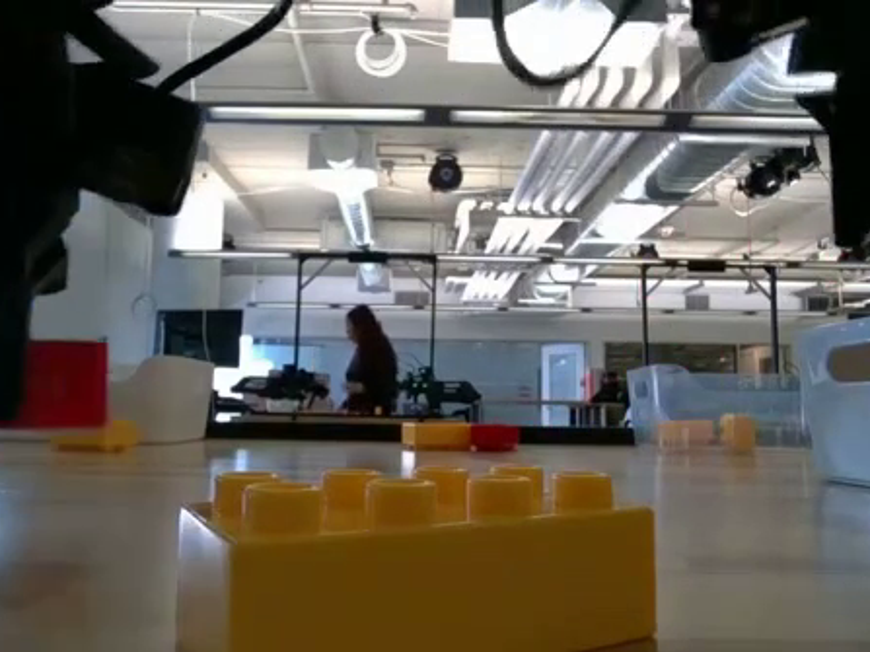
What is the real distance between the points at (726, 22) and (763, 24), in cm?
2.2
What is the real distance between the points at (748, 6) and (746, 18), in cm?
0.5
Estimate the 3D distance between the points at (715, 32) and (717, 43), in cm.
1.9
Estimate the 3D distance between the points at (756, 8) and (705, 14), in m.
0.02
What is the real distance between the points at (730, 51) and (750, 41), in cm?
0.9
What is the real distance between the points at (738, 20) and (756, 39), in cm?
2.1
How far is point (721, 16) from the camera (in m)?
0.30
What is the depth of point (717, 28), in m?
0.29
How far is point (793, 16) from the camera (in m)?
0.29
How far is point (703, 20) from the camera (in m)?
0.31
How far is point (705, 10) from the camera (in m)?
0.29
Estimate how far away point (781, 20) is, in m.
0.29
